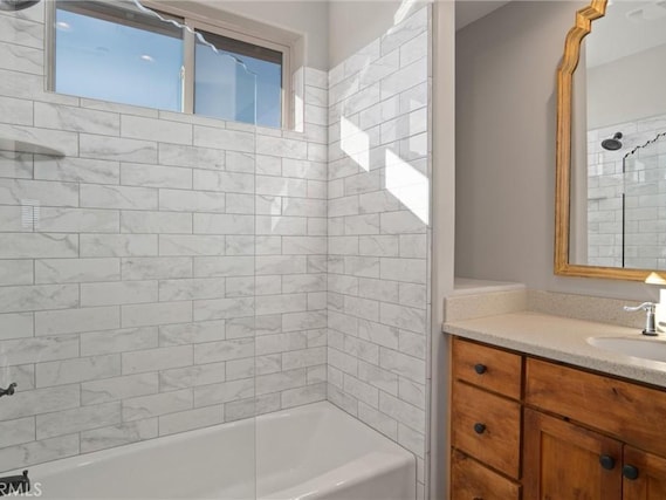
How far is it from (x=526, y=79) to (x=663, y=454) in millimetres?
1707

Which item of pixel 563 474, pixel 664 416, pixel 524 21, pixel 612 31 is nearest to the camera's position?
pixel 664 416

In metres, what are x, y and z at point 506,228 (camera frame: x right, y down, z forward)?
(0.92, -0.11, 2.18)

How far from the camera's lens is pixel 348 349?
233 centimetres

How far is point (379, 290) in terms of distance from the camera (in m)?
2.07

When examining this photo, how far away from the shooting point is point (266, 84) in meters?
2.49

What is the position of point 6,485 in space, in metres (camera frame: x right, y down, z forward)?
(-1.09, 0.78, 1.39)

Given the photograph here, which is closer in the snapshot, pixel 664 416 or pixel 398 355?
pixel 664 416

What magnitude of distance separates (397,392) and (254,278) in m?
0.94

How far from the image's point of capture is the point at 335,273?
2.43 meters

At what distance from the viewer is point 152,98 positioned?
6.27ft

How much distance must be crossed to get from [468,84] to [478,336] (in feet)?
4.98

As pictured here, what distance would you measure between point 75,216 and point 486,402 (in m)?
1.83

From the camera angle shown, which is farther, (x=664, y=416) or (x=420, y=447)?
(x=420, y=447)

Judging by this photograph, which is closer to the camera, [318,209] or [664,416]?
[664,416]

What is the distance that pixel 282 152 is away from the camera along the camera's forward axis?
92.7 inches

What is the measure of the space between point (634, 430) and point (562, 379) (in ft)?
0.73

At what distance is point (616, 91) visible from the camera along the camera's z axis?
1.74 m

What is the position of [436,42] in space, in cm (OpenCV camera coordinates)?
(44, -88, 177)

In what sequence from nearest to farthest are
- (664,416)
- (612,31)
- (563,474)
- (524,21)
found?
(664,416) < (563,474) < (612,31) < (524,21)

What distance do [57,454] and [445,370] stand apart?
5.56 ft

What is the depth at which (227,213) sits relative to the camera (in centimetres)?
209

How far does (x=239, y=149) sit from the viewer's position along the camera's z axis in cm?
213
